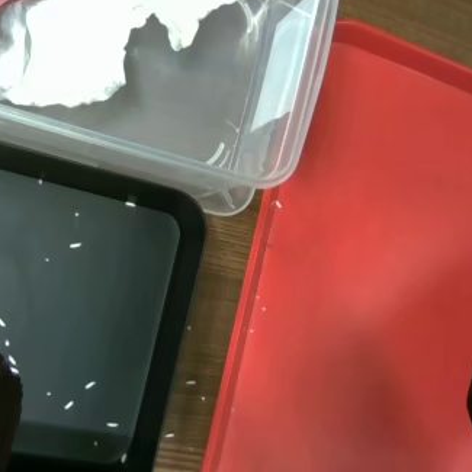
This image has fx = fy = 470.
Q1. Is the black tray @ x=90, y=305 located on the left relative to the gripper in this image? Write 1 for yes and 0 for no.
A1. 1

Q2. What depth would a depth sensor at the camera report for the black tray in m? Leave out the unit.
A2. 0.302

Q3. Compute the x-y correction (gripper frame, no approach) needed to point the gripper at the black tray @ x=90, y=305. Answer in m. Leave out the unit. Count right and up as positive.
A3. -0.099, -0.115

